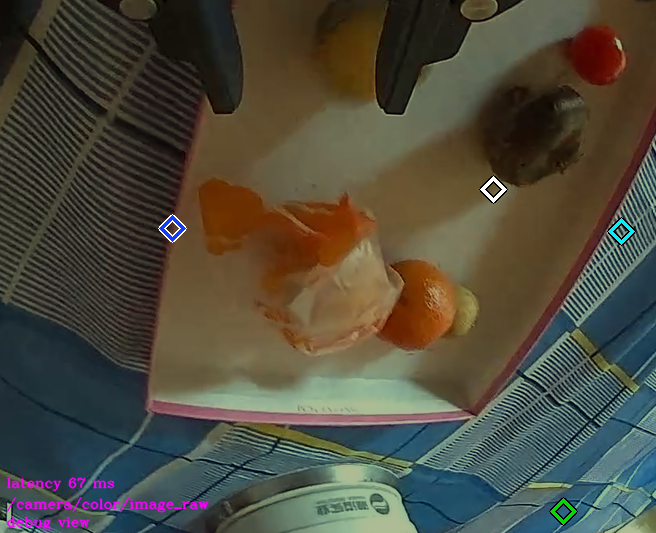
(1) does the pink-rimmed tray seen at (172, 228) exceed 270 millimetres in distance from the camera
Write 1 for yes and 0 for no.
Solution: 0
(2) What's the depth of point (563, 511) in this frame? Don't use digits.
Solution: five hundred ninety-five millimetres
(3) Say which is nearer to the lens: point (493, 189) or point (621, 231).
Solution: point (493, 189)
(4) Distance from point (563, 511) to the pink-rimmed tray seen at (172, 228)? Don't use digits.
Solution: seven hundred six millimetres
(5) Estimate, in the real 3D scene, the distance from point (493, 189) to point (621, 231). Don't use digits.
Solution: one hundred fifteen millimetres
